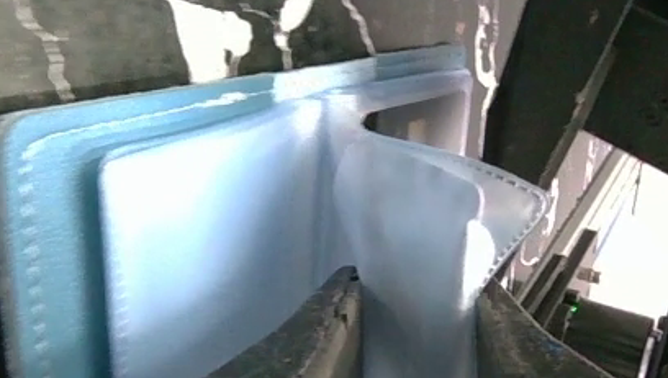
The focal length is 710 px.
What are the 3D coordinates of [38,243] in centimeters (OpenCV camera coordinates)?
(-4.0, 0.7, 10.2)

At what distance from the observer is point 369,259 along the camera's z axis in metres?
0.143

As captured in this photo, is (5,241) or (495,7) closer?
(5,241)

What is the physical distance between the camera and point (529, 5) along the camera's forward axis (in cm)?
13.9

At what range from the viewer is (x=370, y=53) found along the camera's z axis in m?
0.179

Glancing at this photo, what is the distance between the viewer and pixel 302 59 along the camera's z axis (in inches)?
6.07

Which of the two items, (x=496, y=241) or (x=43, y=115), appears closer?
(x=43, y=115)

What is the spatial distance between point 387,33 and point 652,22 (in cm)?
6.5

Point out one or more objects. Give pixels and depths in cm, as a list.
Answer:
- holder (48, 246): 10.4 cm

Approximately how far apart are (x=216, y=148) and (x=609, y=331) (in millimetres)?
366

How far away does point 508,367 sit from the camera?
3.54 inches

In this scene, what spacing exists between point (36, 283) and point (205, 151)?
3.3 cm

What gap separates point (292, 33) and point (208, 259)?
0.168 feet

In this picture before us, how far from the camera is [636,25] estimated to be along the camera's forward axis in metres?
0.156

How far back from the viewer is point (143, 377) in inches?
4.68

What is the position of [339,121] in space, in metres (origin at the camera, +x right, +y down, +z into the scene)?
(0.002, -0.014, 0.151)

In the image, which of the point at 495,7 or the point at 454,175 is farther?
the point at 495,7

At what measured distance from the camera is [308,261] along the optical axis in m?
0.155
